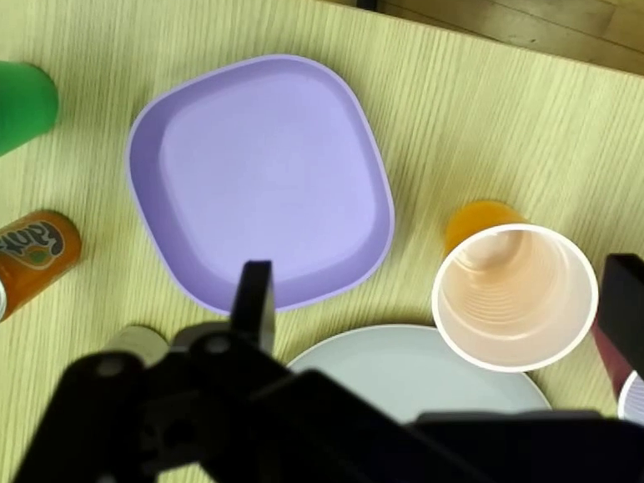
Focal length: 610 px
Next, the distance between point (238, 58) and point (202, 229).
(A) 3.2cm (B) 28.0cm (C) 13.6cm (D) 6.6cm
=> (C)
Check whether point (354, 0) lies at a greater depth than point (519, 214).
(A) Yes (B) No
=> (A)
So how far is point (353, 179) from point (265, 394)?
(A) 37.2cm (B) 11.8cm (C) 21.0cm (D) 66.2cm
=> (A)
